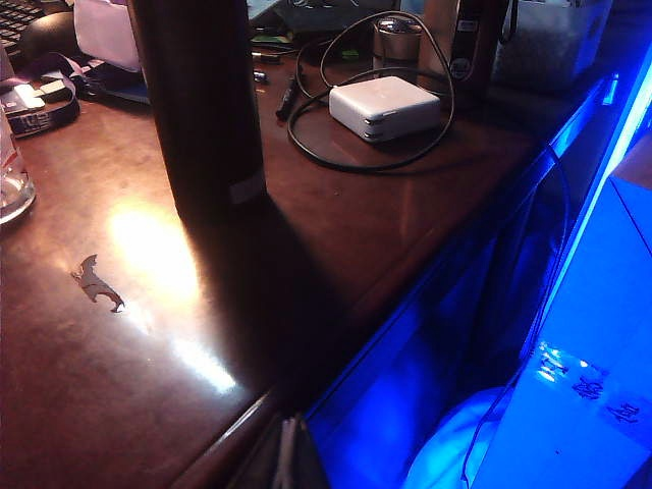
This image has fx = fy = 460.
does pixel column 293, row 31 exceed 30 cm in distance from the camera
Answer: Yes.
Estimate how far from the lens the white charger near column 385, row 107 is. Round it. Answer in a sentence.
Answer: Its depth is about 41 cm.
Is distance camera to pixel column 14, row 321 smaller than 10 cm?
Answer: No.
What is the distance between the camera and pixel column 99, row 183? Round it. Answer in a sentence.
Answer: It's roughly 36 cm from the lens.
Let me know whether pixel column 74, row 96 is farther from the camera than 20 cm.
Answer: Yes.
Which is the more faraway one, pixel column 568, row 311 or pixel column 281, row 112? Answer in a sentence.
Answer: Pixel column 281, row 112 is more distant.
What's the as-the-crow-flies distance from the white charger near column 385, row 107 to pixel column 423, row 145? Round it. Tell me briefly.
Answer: Around 5 cm.
